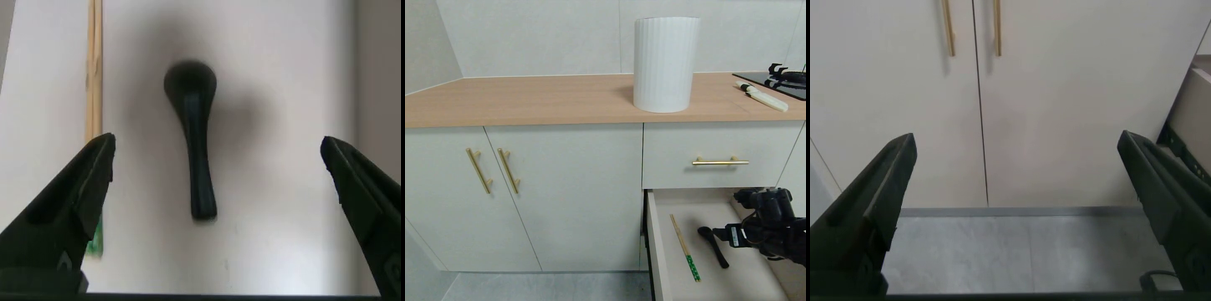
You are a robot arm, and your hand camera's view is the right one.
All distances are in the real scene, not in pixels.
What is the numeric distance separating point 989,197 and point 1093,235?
366 mm

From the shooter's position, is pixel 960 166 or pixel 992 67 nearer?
pixel 992 67

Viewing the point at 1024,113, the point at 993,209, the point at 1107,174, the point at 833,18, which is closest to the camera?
the point at 833,18

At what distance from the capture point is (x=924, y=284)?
0.748 meters

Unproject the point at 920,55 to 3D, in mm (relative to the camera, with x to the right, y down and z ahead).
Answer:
(-170, -179, 505)

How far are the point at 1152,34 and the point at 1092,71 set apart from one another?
0.118 m

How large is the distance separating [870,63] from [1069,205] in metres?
0.630

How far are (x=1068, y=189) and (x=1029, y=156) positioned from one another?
17.1 centimetres

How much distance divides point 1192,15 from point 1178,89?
147 mm

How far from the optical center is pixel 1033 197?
2.579 feet

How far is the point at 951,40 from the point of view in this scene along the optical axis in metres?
0.466

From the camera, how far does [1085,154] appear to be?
26.77 inches

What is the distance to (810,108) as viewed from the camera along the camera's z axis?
568mm

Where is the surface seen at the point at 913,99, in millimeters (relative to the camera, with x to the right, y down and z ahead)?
(-204, -107, 565)

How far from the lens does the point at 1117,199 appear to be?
800 mm

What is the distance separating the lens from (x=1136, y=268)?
78.5cm

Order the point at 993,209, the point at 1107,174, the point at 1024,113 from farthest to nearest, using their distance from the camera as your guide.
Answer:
the point at 993,209 → the point at 1107,174 → the point at 1024,113

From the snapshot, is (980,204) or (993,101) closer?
(993,101)

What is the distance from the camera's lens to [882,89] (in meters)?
0.547

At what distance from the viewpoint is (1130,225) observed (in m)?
0.901

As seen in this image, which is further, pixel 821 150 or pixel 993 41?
pixel 821 150

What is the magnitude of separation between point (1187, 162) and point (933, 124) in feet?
1.822

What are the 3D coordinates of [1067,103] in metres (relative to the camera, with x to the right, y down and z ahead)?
(0.122, -0.101, 0.584)
